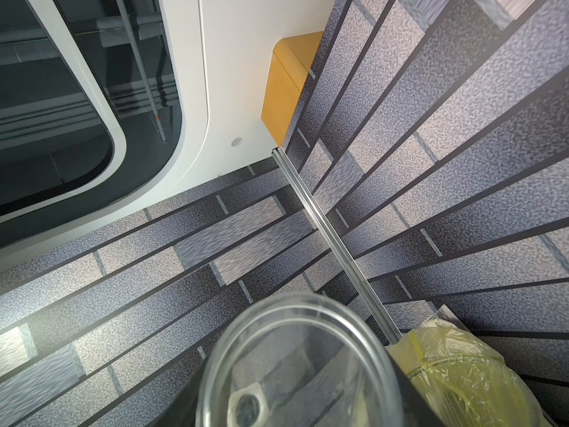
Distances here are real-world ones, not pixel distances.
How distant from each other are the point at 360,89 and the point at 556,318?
0.546 m

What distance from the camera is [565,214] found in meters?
0.334

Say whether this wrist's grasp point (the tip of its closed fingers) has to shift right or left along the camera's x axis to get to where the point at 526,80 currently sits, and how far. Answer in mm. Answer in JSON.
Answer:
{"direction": "right", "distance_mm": 331}

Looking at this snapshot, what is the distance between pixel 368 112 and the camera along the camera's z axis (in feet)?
1.792

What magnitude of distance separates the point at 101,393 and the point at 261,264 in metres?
0.464

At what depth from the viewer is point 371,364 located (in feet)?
0.274

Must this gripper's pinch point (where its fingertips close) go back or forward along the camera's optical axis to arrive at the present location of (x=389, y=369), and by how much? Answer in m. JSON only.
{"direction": "back", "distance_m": 0.018}

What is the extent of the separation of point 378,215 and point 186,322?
587 mm

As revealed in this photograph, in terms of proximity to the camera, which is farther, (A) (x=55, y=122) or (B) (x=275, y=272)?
(A) (x=55, y=122)

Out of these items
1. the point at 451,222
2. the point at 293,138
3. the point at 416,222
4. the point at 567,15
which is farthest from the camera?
the point at 293,138

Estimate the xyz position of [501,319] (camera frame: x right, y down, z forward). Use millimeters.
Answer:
(450, 204, 473)

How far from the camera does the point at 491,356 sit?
0.360 metres

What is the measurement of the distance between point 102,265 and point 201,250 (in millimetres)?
245

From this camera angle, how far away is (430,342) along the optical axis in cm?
43.2

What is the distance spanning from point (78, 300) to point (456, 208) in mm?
894

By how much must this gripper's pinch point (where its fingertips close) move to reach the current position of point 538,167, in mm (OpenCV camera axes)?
(375, -116, 246)

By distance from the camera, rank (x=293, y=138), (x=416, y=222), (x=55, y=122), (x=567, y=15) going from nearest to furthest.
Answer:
(x=567, y=15) < (x=416, y=222) < (x=293, y=138) < (x=55, y=122)

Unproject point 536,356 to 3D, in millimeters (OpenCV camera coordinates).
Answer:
(494, 261, 443)

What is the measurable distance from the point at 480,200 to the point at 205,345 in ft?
2.312

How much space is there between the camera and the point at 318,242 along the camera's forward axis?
83.7 cm

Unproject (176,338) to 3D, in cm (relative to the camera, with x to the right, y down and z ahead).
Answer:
(-28.1, 30.6, 63.4)

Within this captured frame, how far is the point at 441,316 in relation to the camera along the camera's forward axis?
0.574 m

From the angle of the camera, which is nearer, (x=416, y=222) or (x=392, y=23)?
(x=392, y=23)

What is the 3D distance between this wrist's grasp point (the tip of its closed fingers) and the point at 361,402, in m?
0.028

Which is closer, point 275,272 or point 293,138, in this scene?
point 275,272

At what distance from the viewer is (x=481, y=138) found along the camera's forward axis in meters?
0.386

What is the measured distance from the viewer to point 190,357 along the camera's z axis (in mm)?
628
